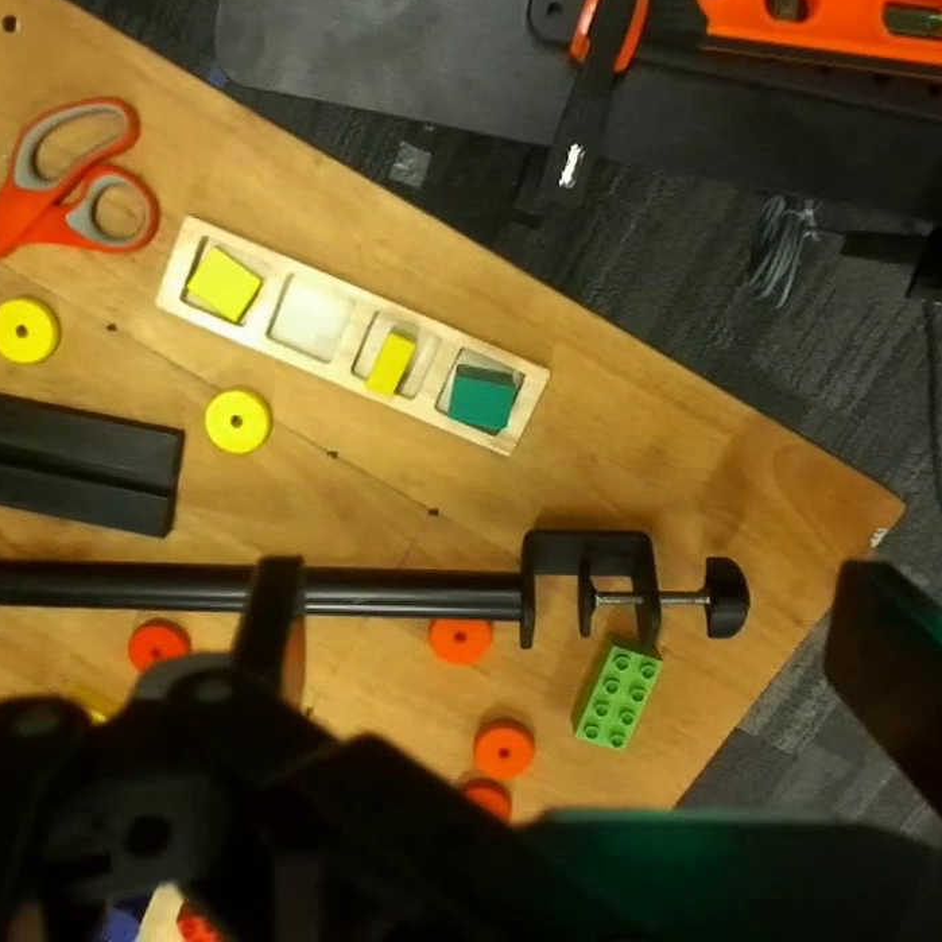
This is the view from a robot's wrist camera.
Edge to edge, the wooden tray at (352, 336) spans 0.05 metres.
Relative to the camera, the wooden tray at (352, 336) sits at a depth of 0.54 metres.
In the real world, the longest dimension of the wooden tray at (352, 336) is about 0.22 metres.
